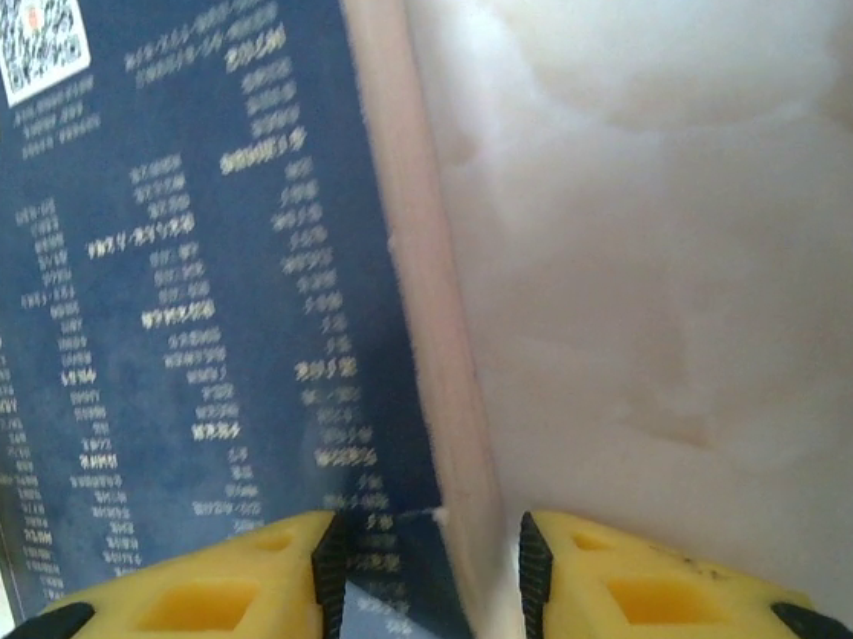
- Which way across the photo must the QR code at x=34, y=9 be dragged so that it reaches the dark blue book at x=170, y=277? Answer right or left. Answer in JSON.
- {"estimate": "right"}
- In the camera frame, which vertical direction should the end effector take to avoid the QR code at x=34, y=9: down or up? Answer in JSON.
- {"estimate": "down"}
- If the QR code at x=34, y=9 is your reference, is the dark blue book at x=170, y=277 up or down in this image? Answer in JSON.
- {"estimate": "down"}
